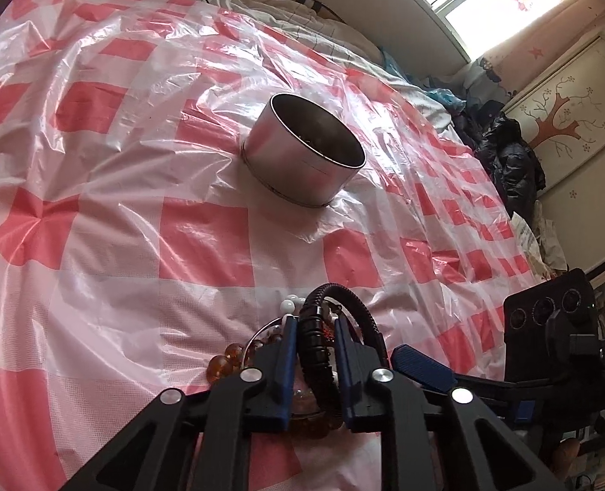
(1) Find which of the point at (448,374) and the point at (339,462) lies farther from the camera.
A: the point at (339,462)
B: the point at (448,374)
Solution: B
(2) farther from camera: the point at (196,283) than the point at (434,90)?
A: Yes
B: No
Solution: B
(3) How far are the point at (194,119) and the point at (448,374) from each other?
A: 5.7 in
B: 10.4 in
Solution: B
